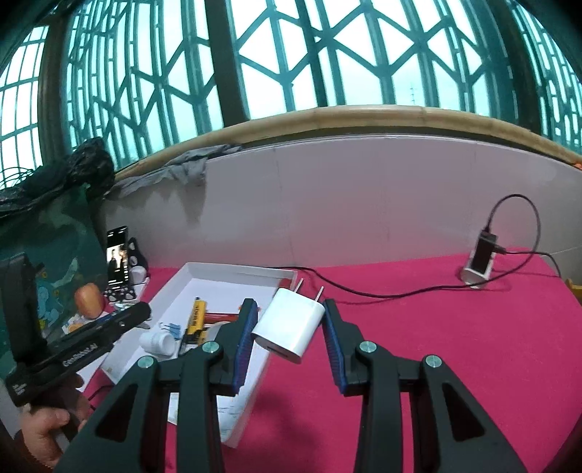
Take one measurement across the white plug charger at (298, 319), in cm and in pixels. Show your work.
True size ≈ 2.5 cm
Edges: (268, 305), (316, 328)
Apparent size = √((316 − 268)² + (328 − 305)²) = 53 px
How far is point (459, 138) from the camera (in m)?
0.305
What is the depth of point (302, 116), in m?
0.353
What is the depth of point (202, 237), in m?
0.474
